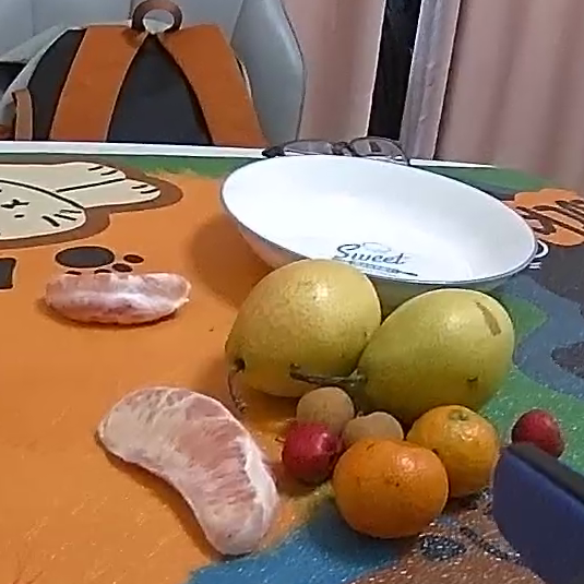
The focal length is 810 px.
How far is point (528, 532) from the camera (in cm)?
11.9
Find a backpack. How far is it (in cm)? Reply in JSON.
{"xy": [133, 82], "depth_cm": 94.2}
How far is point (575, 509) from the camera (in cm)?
10.4
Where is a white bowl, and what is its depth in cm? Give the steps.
Position in the image: (418, 230)
Edge pixels: (228, 176), (513, 273)
Span in pixels = √((513 - 228)² + (273 - 176)²) = 301 px
True span ≈ 19.4 cm
Depth = focal length × true span / span in pixels = 810 × 19.4 / 301 = 52.2 cm
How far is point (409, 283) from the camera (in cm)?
41.7
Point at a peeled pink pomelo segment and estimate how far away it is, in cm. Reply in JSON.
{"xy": [176, 432], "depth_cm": 31.8}
